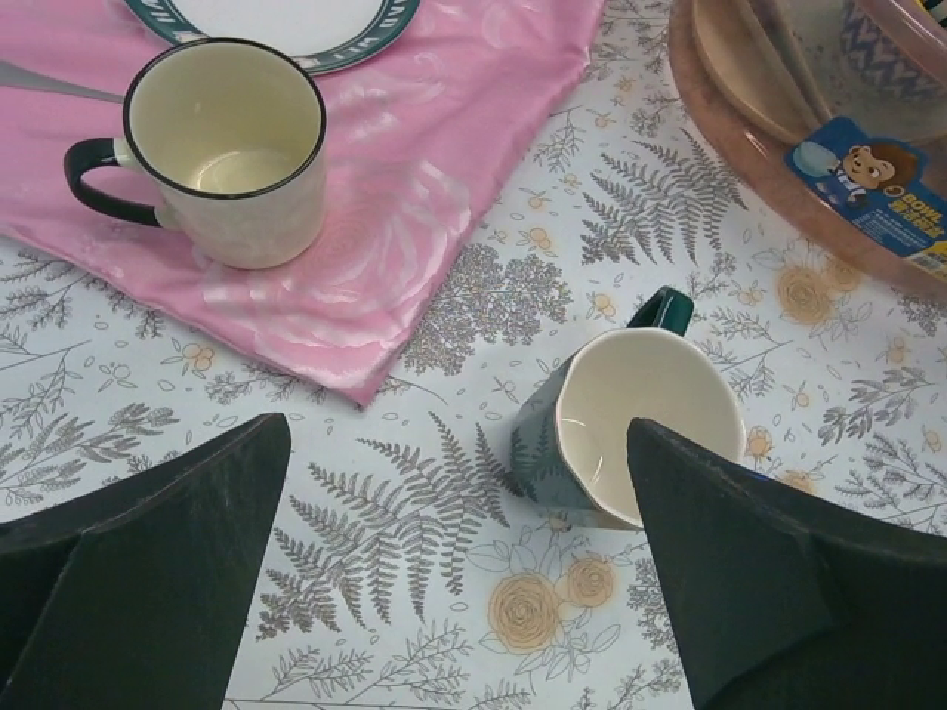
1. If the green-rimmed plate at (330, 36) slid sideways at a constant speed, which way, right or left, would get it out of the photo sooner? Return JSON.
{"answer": "left"}
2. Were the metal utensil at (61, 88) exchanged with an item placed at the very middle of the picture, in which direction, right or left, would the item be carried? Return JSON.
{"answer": "left"}
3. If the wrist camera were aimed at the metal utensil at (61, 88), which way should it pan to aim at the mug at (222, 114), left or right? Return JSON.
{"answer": "right"}
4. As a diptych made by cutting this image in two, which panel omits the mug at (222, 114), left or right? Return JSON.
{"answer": "right"}
